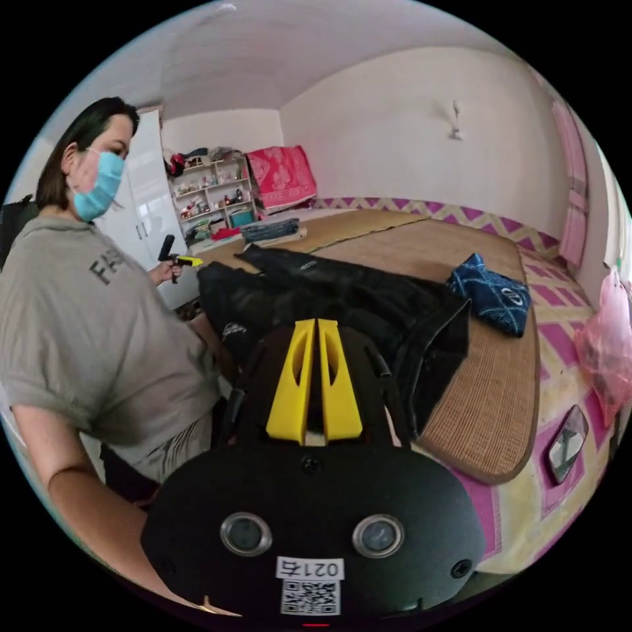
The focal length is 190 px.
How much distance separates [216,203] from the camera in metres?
2.495

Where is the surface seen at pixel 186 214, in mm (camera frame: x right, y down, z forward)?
(-2160, -1738, 2296)

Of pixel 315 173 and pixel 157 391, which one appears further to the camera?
pixel 315 173

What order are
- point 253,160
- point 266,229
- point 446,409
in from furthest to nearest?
point 253,160 > point 266,229 > point 446,409

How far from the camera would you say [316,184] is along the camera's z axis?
112.54 inches

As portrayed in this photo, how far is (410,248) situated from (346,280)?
1.878 ft

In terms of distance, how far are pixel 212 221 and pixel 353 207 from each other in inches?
94.16

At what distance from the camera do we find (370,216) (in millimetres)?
1778

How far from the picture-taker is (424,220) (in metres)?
1.581

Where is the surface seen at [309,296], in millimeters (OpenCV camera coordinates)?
(-27, -70, 531)

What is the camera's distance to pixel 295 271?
0.726 m

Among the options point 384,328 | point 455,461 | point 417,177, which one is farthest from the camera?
point 417,177

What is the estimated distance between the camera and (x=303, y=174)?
2.723m

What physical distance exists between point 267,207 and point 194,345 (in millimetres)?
2967

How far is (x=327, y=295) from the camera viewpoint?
54.7cm

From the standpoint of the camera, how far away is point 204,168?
2.147 meters

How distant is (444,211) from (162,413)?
102.67 inches

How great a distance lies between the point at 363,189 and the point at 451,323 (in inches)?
104.29

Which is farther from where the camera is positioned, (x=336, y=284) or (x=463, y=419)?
(x=336, y=284)

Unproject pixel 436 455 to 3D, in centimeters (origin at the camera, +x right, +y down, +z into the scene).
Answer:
(18.5, 21.1, 21.1)

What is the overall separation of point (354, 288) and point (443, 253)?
2.228 ft

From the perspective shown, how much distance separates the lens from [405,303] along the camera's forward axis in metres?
0.475

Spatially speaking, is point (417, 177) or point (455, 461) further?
point (417, 177)
